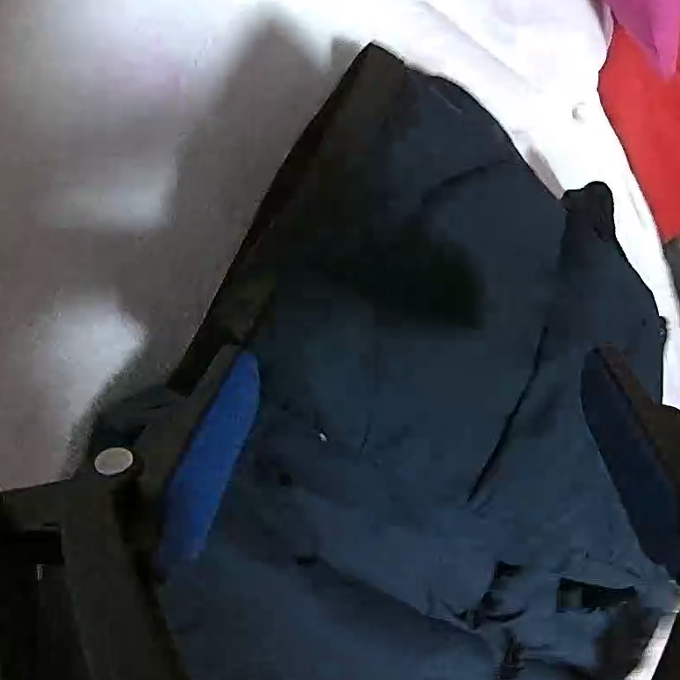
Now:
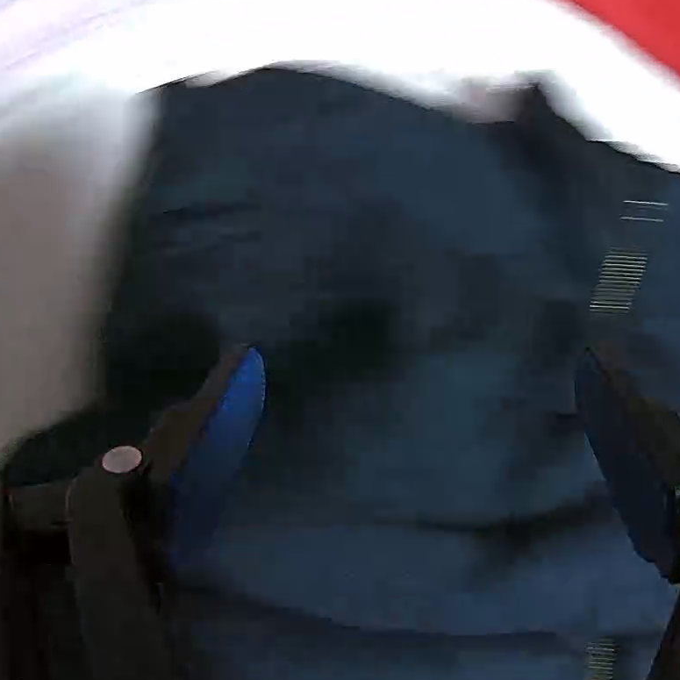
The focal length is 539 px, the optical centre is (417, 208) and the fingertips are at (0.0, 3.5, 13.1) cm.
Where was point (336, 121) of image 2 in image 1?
[469, 141]
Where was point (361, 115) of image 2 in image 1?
[488, 145]
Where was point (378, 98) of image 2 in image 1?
[508, 145]
